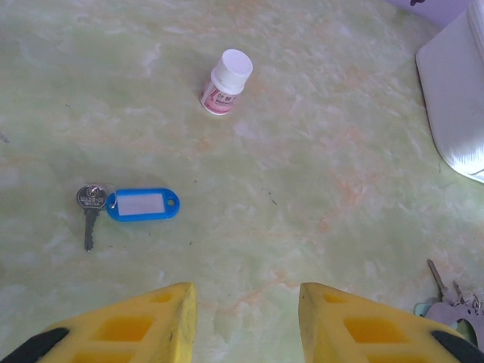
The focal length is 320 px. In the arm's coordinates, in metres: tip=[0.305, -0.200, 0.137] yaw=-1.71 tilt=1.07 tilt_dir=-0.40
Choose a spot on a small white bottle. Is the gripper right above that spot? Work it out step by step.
Small white bottle: at (226, 83)
Going straight down, the gripper lands at: (162, 314)
Offset right in the picture ~ 0.017 m
Offset up in the picture ~ 0.160 m
Picture right, in the arm's axes = (cos(yaw), sin(yaw)) = (cos(-1.71), sin(-1.71)) = (-0.139, -0.990)
Picture up, in the arm's axes = (-sin(yaw), cos(yaw)) = (0.990, -0.139)
Move = offset right * picture right + offset up * picture up = 0.017 * (-0.139, -0.990) + 0.160 * (0.990, -0.139) = (0.156, -0.039) m
New position = tip + move = (0.305, -0.200) + (0.156, -0.039) = (0.461, -0.239) m
Length of the move = sqrt(0.156**2 + (-0.039)**2) = 0.161 m
Lined up (within 0.02 m)? 0.161 >= 0.02, so no
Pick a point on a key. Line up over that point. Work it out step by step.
Key: at (89, 212)
Going straight down, the gripper lands at: (162, 314)
Offset right in the picture ~ -0.054 m
Offset up in the picture ~ 0.056 m
Picture right, in the arm's axes = (cos(yaw), sin(yaw)) = (cos(-1.71), sin(-1.71)) = (-0.139, -0.990)
Picture up, in the arm's axes = (-sin(yaw), cos(yaw)) = (0.990, -0.139)
Move = offset right * picture right + offset up * picture up = -0.054 * (-0.139, -0.990) + 0.056 * (0.990, -0.139) = (0.063, 0.046) m
New position = tip + move = (0.305, -0.200) + (0.063, 0.046) = (0.368, -0.154) m
Length of the move = sqrt(0.063**2 + 0.046**2) = 0.078 m
Lined up before the move (within 0.02 m)? 0.078 >= 0.02, so no
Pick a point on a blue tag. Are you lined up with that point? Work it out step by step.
Blue tag: at (143, 204)
Going straight down, the gripper lands at: (162, 314)
Offset right in the picture ~ -0.023 m
Offset up in the picture ~ 0.066 m
Picture right, in the arm's axes = (cos(yaw), sin(yaw)) = (cos(-1.71), sin(-1.71)) = (-0.139, -0.990)
Picture up, in the arm's axes = (-sin(yaw), cos(yaw)) = (0.990, -0.139)
Move = offset right * picture right + offset up * picture up = -0.023 * (-0.139, -0.990) + 0.066 * (0.990, -0.139) = (0.069, 0.014) m
New position = tip + move = (0.305, -0.200) + (0.069, 0.014) = (0.374, -0.186) m
Length of the move = sqrt(0.069**2 + 0.014**2) = 0.070 m
Lined up (within 0.02 m)? 0.070 >= 0.02, so no
